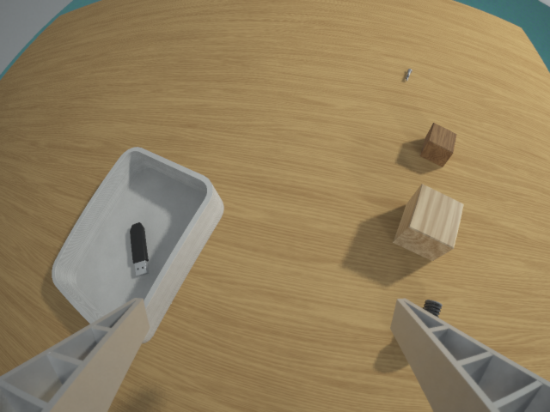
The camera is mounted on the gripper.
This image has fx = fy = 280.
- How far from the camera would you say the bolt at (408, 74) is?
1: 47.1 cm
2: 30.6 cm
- 2: 30.6 cm
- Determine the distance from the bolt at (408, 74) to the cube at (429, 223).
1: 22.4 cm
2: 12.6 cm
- 1: 22.4 cm
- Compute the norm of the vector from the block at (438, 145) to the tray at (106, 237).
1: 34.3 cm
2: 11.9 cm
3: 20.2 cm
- 1: 34.3 cm
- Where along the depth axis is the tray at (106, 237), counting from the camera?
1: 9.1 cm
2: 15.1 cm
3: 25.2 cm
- 3: 25.2 cm
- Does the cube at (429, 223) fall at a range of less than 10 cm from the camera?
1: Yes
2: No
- 2: No
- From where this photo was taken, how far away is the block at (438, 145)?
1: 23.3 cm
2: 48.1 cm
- 1: 23.3 cm
